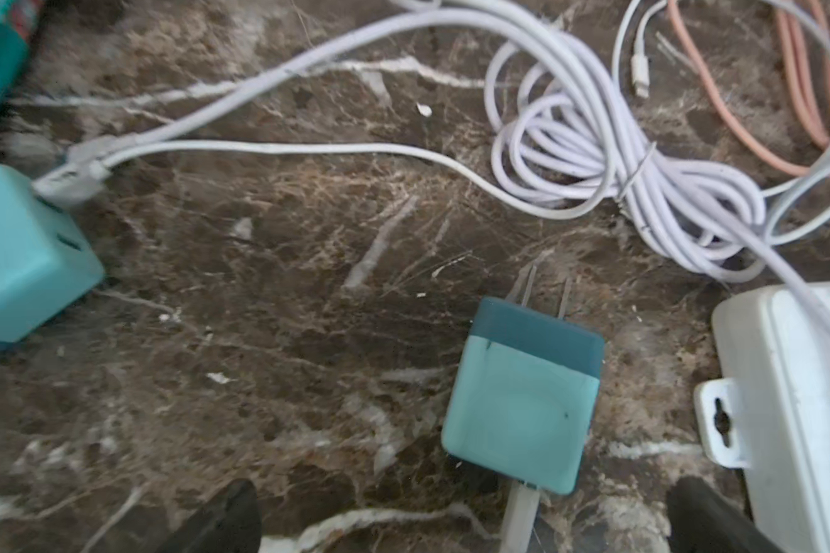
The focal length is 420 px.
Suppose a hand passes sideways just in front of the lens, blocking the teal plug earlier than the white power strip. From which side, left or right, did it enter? left
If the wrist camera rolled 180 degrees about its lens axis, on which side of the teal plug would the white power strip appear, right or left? left
